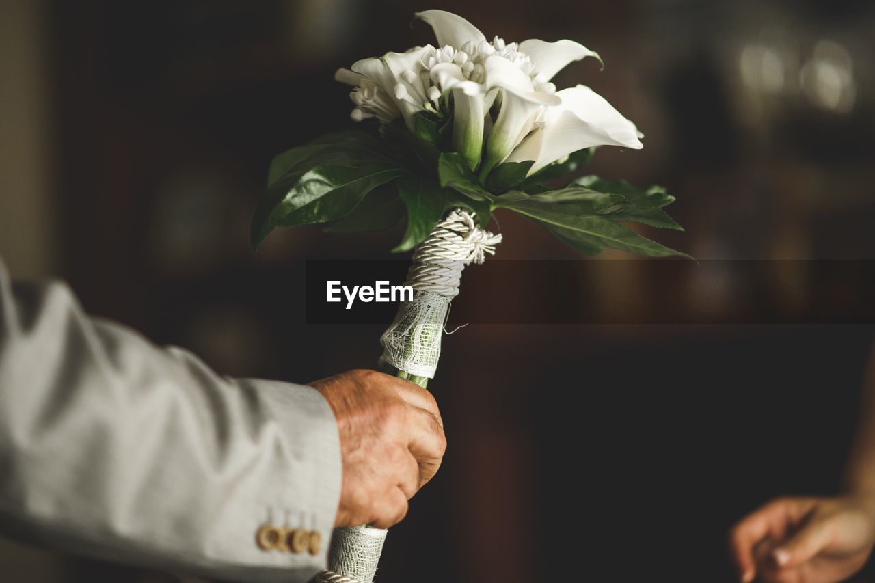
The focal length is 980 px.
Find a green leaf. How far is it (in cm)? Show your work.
Location: (581, 225)
Endpoints: (497, 199), (688, 256)
Span in the image = sqrt((688 - 497)**2 + (256 - 199)**2) = 199 px
Physical span ~ 12.8 cm
Depth = focal length * physical span / span in the image = 980 * 12.8 / 199 = 63.0 cm
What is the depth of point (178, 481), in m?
0.530
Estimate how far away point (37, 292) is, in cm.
53.7
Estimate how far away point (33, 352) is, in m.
0.514
